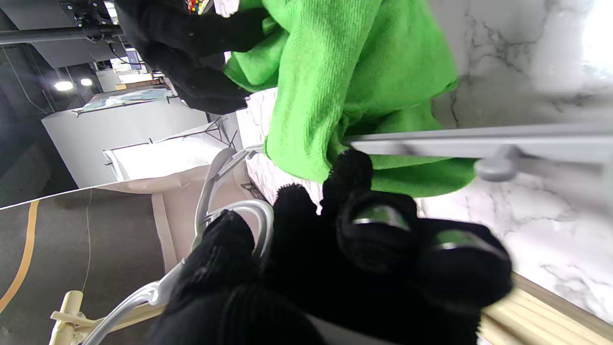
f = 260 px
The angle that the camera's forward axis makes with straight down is 65°.
